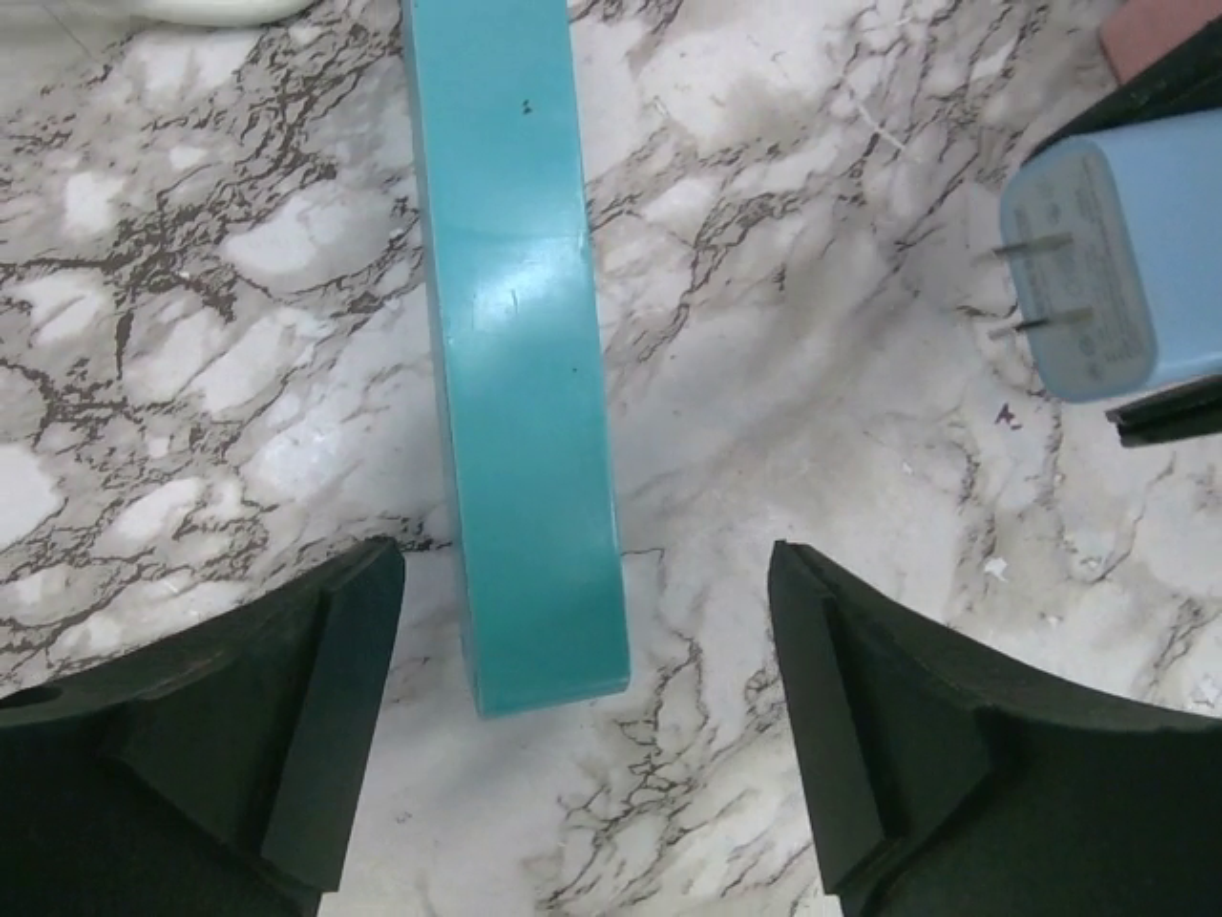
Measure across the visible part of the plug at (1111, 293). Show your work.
Actual size ≈ 4.1 cm
Edge pixels: (1111, 130), (1111, 396)
Apparent size = 396 - 130 = 266 px
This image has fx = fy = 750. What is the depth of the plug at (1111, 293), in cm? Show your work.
Depth = focal length * actual size / apparent size = 750 * 4.1 / 266 = 11.6 cm
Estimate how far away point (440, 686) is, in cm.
18.8
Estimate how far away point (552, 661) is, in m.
0.145
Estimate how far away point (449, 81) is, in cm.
14.1
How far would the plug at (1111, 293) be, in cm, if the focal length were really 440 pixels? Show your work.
Depth = focal length * actual size / apparent size = 440 * 4.1 / 266 = 6.8 cm
